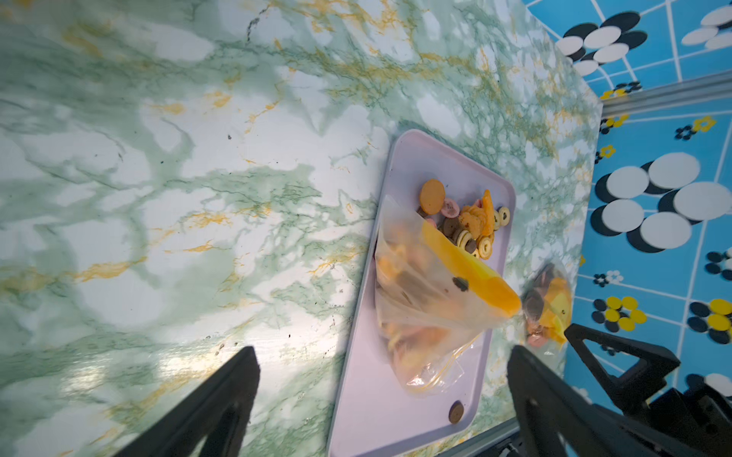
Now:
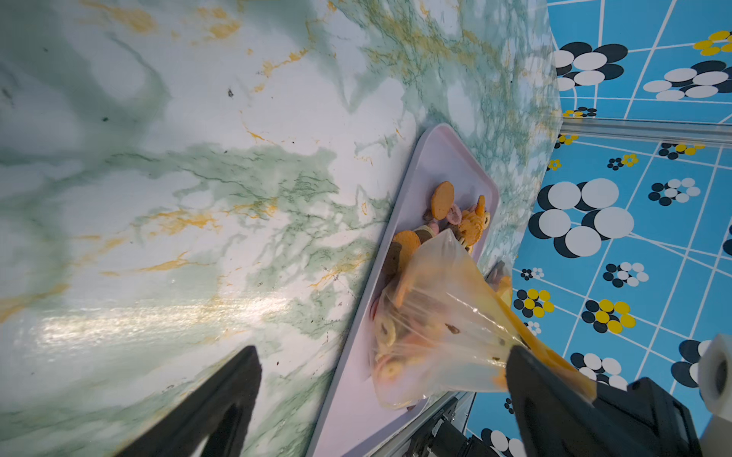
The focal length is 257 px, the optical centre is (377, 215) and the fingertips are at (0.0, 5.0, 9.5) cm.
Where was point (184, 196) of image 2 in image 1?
[207, 203]
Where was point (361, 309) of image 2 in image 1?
[363, 298]
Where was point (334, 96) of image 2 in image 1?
[305, 127]
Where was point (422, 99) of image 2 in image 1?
[389, 115]
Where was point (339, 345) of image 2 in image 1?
[347, 330]
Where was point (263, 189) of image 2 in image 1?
[259, 196]
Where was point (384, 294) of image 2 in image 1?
[376, 281]
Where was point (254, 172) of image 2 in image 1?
[250, 185]
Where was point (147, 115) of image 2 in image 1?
[183, 157]
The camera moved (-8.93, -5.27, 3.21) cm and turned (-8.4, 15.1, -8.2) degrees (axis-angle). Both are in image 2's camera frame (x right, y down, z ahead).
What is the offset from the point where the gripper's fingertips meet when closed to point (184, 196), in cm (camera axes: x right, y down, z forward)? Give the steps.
Same point in image 1: (207, 203)
Lens distortion: small
Corrected for the turn = (207, 203) rotated by (8.4, -15.1, 8.2) degrees = (86, 119)
Shift in x = 86 − 184 = -98 px
Pixels from centre = 86 − 377 = -291 px
Depth = (focal length × move right − pixels from centre × move ahead) ÷ shift = (257 × (-8.93) − (-291) × 3.21) ÷ (-98) = (-2295.01 − (-934.11)) ÷ (-98) = -1360.9 ÷ (-98) = 13.9 cm
Right of the camera ≈ -10.5 cm
Down from the camera ≈ -0.9 cm
From the fingertips = (right, down, depth) − fingertips = (-10.5, -0.9, 13.9) − (0.0, 5.0, 9.5) = (-10.5, -5.9, 4.4) cm
Between the fingers? no
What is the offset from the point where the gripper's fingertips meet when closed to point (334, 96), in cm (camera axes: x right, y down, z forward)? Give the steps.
Same point in image 1: (305, 127)
Lens distortion: small
Corrected for the turn = (305, 127) rotated by (8.4, -15.1, 8.2) degrees = (235, 52)
Shift in x = 235 − 334 = -99 px
Pixels from centre = 235 − 377 = -142 px
Depth = (focal length × move right − pixels from centre × move ahead) ÷ shift = (257 × (-8.93) − (-142) × 3.21) ÷ (-99) = (-2295.01 − (-455.82)) ÷ (-99) = -1839.19 ÷ (-99) = 18.6 cm
Right of the camera ≈ -3.1 cm
Down from the camera ≈ -8.0 cm
From the fingertips = (right, down, depth) − fingertips = (-3.1, -8.0, 18.6) − (0.0, 5.0, 9.5) = (-3.1, -13.0, 9.1) cm
Between the fingers? no
